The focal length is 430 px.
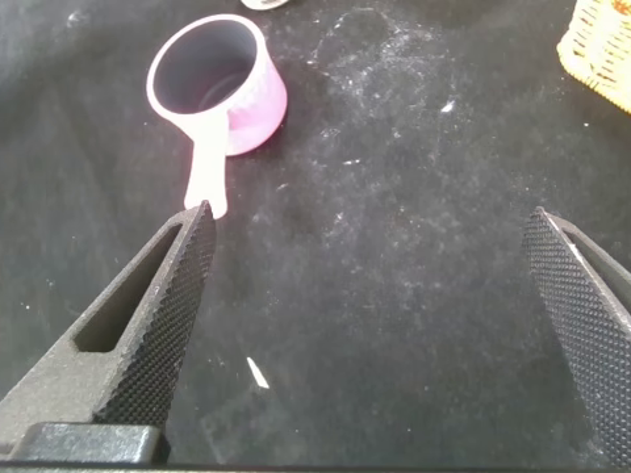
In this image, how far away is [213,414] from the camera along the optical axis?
257 mm

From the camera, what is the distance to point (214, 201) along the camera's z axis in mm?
237

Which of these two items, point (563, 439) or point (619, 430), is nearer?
point (619, 430)

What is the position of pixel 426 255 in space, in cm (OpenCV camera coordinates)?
(6.6, 1.1, 25.1)

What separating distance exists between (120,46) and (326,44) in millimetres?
215

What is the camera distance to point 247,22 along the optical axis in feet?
0.96

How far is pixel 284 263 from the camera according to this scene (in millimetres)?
279

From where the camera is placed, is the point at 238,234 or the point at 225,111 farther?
the point at 238,234

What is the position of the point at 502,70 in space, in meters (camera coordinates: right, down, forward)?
(0.126, -0.111, 0.279)

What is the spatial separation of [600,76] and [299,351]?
0.800 ft

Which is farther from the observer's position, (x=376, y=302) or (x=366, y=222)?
(x=366, y=222)

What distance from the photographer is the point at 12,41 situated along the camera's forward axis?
18.95 inches

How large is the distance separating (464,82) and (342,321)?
0.591 ft

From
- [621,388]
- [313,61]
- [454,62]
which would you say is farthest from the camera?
[313,61]

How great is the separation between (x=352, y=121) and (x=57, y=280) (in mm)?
254

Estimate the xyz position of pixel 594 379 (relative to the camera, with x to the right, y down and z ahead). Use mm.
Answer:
(63, 32, 91)

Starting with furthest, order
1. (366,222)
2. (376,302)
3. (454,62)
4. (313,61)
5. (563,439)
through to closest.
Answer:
(313,61) → (454,62) → (366,222) → (376,302) → (563,439)

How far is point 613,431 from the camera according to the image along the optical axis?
0.275 feet

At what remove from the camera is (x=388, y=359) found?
236 mm

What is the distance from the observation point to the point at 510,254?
0.23 m

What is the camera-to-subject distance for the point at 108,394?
77 millimetres

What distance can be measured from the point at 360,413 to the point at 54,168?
1.093 feet
